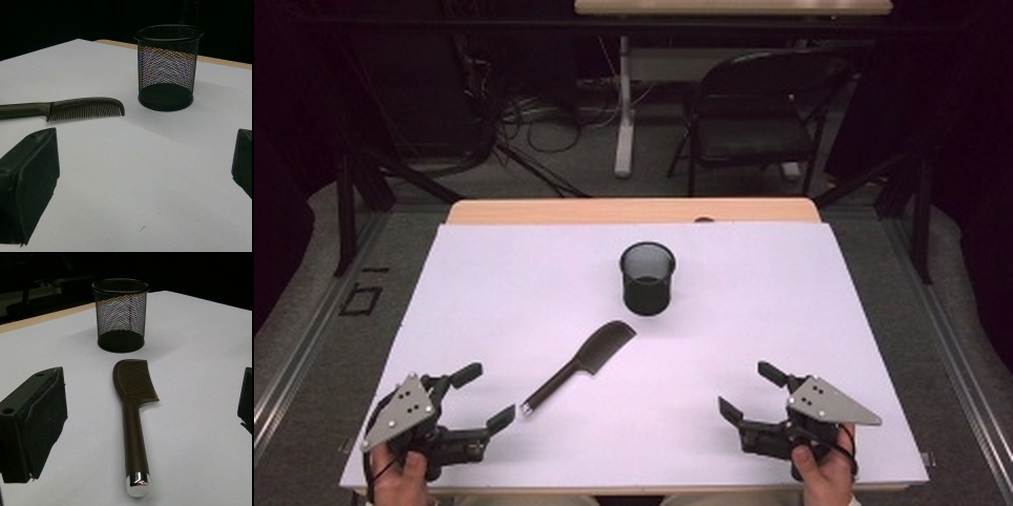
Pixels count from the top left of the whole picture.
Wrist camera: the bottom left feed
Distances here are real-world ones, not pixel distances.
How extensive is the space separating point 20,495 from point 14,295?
1700mm

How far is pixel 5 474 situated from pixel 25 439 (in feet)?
0.048

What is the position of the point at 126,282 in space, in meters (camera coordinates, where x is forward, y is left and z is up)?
(0.388, -0.001, 0.165)

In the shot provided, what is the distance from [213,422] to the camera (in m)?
0.248

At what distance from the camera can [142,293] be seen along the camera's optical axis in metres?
0.335

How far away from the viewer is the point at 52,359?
36.1 centimetres

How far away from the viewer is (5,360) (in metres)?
0.356

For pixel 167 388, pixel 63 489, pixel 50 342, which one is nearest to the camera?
pixel 63 489

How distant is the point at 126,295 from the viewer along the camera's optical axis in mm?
325

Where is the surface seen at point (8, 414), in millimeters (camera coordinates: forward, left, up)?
(72, 36, -10)

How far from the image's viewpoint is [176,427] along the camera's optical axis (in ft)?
0.793

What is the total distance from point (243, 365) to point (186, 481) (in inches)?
9.23

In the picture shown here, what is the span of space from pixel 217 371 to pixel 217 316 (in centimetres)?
26.3

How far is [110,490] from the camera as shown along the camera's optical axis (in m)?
0.185

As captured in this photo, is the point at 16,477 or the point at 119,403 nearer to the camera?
the point at 16,477

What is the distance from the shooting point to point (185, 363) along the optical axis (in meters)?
0.352

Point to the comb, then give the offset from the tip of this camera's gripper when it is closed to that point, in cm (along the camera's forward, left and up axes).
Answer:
(134, 416), offset (12.4, 0.7, -3.5)
